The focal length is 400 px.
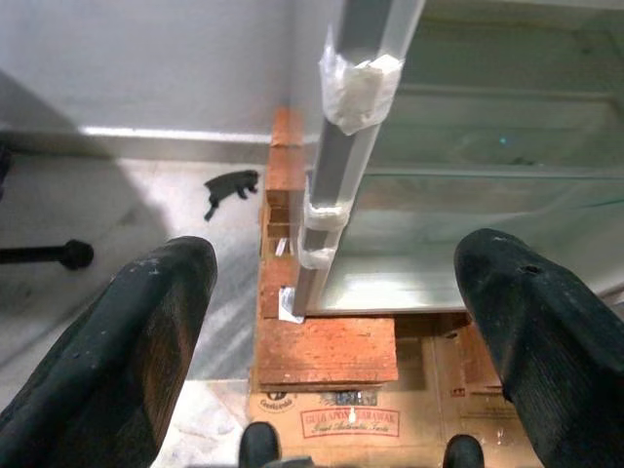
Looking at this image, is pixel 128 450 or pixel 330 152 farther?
pixel 330 152

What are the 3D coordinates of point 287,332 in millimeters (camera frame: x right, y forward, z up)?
(-38, 589, -145)

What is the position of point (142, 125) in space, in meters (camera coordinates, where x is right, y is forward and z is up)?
(-0.358, 0.835, 0.233)

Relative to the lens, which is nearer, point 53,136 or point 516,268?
point 516,268

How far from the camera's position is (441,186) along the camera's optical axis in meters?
0.421

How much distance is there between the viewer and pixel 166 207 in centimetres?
86.4

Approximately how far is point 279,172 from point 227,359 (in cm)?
36.1

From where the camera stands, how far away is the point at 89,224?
0.840 metres

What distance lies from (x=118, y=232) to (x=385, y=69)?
795 millimetres

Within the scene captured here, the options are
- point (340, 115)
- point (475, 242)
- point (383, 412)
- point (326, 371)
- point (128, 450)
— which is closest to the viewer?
point (128, 450)

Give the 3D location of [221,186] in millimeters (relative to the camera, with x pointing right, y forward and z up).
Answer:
(-204, 893, 110)

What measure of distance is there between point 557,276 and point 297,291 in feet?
1.365

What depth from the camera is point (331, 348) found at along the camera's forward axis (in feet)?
1.920

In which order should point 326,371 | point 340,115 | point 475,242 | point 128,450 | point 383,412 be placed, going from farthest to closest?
point 383,412, point 326,371, point 340,115, point 475,242, point 128,450

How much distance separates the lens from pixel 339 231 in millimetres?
332

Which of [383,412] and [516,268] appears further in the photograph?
[383,412]

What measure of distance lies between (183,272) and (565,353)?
2.68 inches

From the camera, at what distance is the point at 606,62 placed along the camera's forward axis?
493mm

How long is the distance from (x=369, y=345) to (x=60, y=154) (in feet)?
2.618

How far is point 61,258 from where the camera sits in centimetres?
77.4

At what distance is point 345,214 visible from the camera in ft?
0.996

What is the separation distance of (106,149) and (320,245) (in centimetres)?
73.6

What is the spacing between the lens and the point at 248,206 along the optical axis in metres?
0.880
